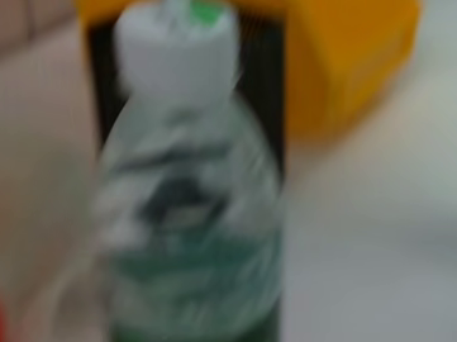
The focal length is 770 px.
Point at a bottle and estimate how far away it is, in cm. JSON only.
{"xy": [187, 202], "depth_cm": 21.7}
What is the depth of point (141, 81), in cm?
20.7
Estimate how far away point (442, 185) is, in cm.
45.6
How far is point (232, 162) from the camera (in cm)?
22.4
